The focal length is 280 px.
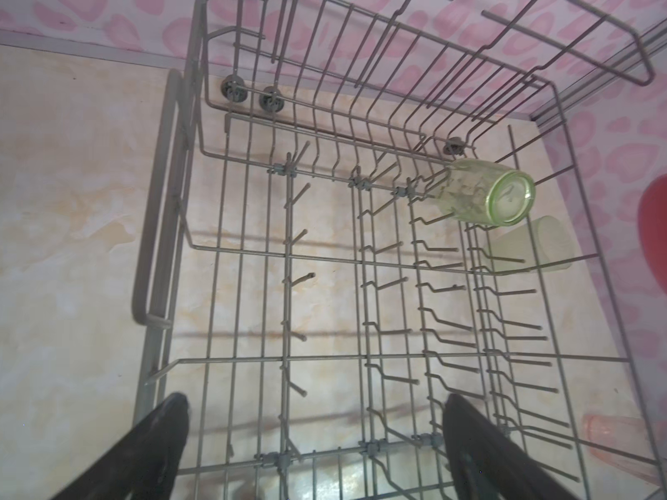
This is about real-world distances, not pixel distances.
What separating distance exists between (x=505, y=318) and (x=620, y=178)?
0.42m

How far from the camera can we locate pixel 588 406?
1.716 feet

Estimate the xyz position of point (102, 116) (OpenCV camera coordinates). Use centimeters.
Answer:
(-28.0, -15.2, 31.7)

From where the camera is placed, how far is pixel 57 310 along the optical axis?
256 mm

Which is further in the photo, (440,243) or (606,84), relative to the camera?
(606,84)

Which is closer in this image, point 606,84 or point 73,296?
point 73,296

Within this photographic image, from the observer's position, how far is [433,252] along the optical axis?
463 mm

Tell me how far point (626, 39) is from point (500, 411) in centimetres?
67.4

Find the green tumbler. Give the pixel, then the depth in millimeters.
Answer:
(486,195), 350 millimeters

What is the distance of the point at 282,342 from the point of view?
0.33 metres

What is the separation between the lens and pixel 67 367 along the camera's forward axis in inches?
9.79

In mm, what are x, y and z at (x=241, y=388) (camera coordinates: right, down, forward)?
(-103, 144, 303)

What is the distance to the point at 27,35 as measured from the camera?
0.31m

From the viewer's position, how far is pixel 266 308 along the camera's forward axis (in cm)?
33.3

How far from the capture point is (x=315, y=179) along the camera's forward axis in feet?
1.32

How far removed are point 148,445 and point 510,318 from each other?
558mm

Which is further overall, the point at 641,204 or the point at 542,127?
the point at 542,127

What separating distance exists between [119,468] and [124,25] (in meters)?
0.48
